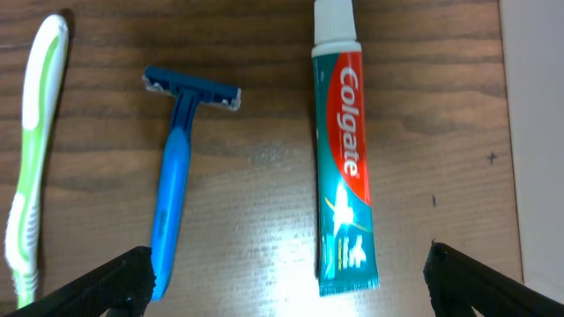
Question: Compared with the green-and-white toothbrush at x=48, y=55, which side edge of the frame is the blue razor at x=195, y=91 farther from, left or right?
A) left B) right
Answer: A

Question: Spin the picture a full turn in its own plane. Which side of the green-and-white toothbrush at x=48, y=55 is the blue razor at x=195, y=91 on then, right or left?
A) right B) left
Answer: A

